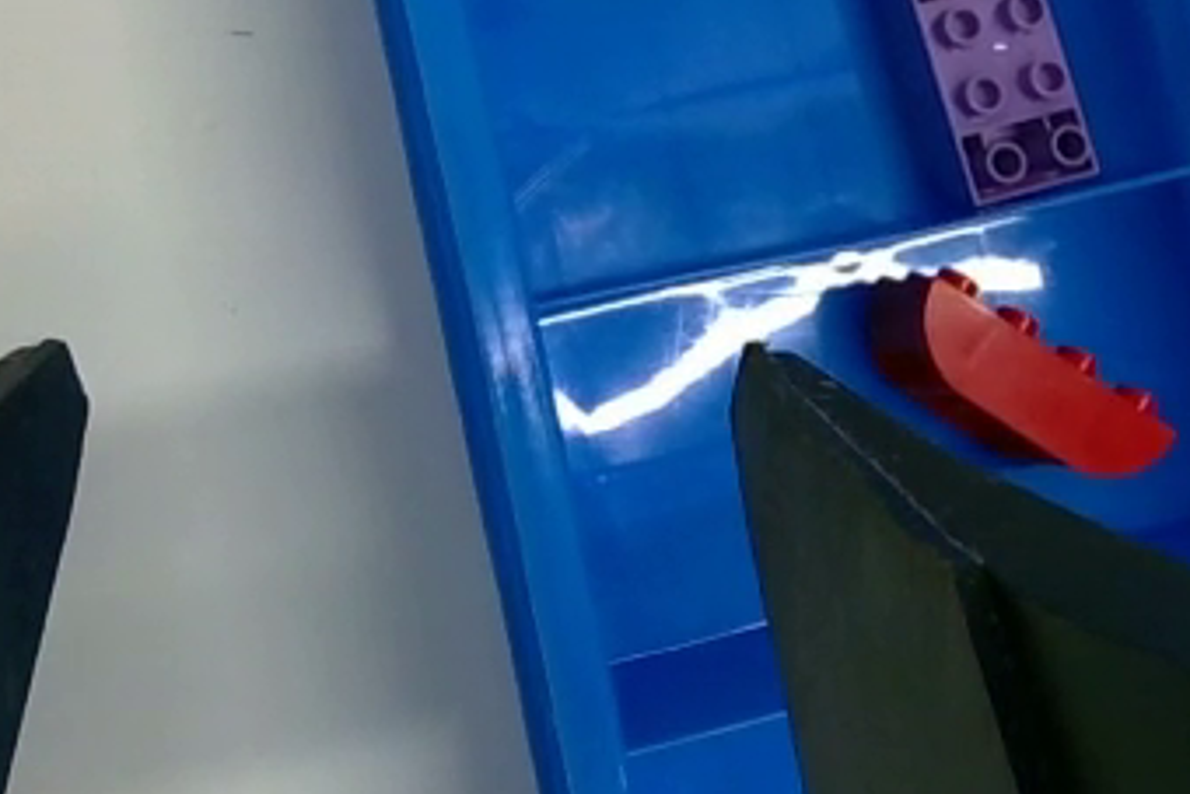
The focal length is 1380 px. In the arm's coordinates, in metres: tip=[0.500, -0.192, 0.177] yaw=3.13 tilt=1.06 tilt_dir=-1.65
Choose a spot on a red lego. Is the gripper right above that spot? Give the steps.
Red lego: pixel (967, 355)
Where the gripper would land: (345, 424)
Gap right in the picture ~ 0.128 m
Gap up in the picture ~ 0.013 m
Picture right, in the arm's axes = (cos(yaw), sin(yaw)) = (cos(3.13), sin(3.13)) = (-1.000, 0.012)
Picture up, in the arm's axes = (-sin(yaw), cos(yaw)) = (-0.012, -1.000)
Move = gap right * picture right + gap up * picture up = 0.128 * (-1.000, 0.012) + 0.013 * (-0.012, -1.000) = (-0.128, -0.011) m
Target = tip + move = (0.500, -0.192) + (-0.128, -0.011) = (0.372, -0.203) m
Length of the move = sqrt((-0.128)**2 + (-0.011)**2) = 0.128 m
Lined up (within 0.02 m)? 0.128 >= 0.02, so no
